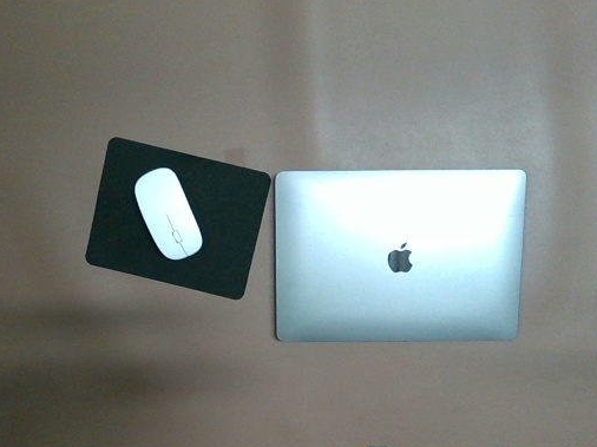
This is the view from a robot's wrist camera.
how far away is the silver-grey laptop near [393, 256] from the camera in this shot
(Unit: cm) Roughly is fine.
It's roughly 56 cm from the lens.
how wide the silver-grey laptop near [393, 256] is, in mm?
Something like 208 mm.
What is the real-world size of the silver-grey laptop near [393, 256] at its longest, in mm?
Maybe 299 mm.
